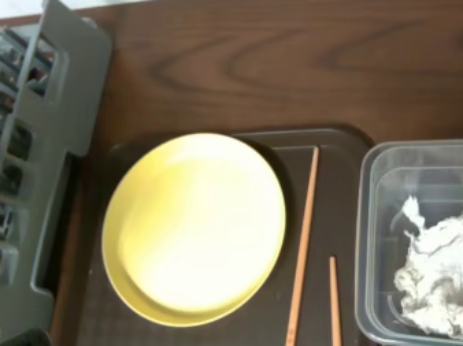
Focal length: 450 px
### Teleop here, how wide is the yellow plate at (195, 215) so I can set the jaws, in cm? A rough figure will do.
19 centimeters

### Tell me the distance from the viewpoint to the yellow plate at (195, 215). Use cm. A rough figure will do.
43 centimeters

